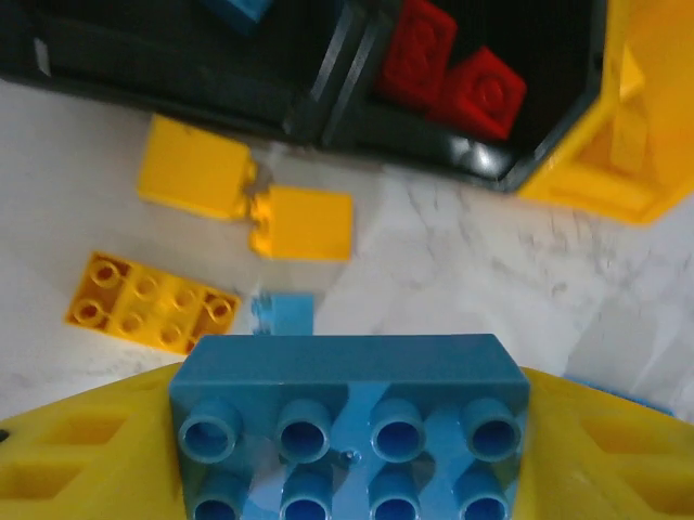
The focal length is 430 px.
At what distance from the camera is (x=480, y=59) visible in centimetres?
21.4

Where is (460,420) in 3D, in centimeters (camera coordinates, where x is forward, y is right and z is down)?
(7.6, 2.1, 2.9)

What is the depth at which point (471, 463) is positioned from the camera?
0.08 meters

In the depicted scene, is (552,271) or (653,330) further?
(653,330)

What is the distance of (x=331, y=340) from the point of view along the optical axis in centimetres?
8.9

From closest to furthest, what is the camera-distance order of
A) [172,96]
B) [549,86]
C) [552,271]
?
[172,96] → [549,86] → [552,271]

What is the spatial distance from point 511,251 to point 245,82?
0.20 metres

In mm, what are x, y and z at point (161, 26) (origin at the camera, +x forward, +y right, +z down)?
(194, -85, -107)

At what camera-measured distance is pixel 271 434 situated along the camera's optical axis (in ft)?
0.25

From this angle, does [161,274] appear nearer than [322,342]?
No

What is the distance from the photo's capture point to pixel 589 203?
26.1cm

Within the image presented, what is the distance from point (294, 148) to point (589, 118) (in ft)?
0.48

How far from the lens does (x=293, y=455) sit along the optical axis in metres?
0.07

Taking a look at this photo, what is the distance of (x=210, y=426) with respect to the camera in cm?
7.5

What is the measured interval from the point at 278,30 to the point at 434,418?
20.7cm

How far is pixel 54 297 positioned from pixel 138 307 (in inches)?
1.55

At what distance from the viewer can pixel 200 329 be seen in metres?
0.19

